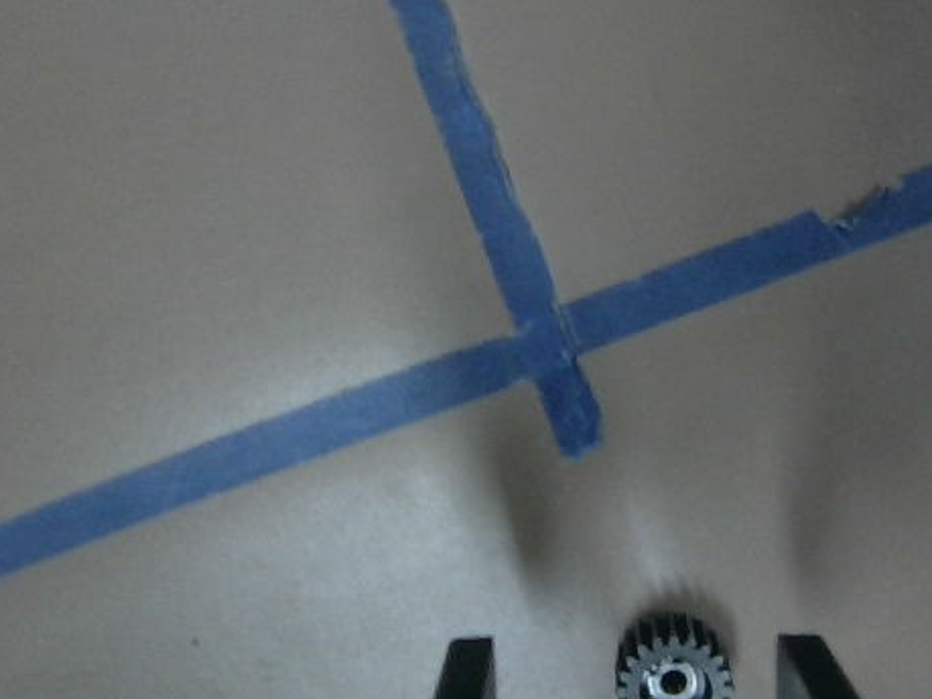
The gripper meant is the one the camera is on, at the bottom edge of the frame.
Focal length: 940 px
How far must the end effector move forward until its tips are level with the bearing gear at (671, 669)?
1.8 centimetres.
